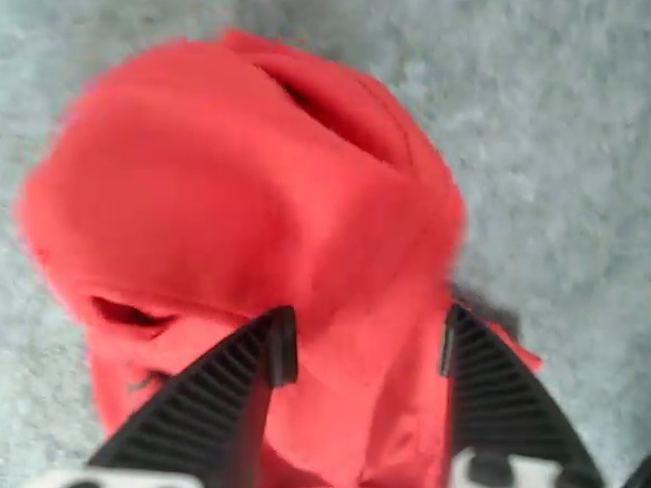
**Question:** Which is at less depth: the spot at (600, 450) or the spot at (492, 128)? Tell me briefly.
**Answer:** Closer: the spot at (492, 128)

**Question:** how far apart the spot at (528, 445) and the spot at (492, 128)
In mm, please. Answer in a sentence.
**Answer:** My estimate is 143 millimeters.

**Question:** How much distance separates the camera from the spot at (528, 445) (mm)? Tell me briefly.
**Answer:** Looks like 83 millimeters.

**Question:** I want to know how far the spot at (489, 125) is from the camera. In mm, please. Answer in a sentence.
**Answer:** The camera is 197 millimeters from the spot at (489, 125).

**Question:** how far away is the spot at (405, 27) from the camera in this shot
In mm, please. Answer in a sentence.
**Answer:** I'd estimate 188 millimeters.

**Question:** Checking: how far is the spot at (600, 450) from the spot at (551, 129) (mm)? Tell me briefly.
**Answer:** Just about 159 millimeters.

